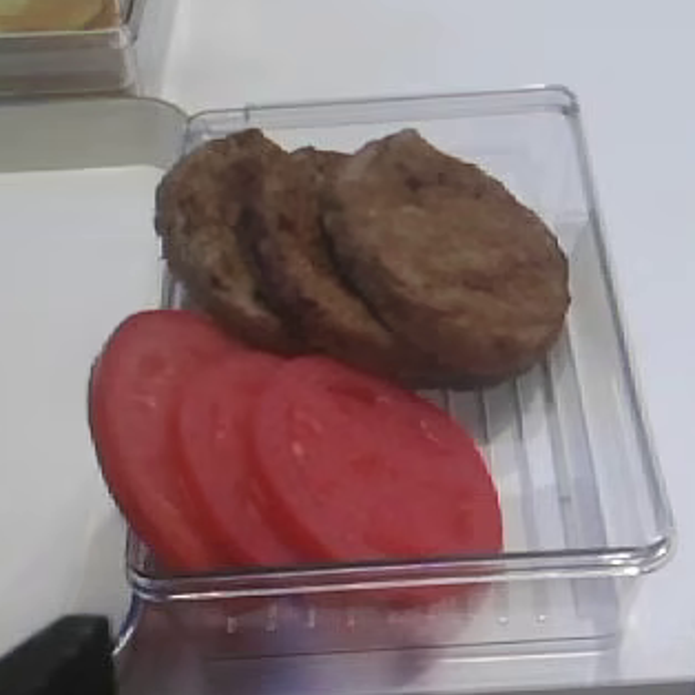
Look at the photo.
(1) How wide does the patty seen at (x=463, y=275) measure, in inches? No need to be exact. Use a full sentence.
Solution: A grasp on the patty seen at (x=463, y=275) requires a jaw opening of about 3 inches.
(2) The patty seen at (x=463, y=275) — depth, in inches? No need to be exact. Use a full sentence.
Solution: The camera depth at the patty seen at (x=463, y=275) is 13 inches.
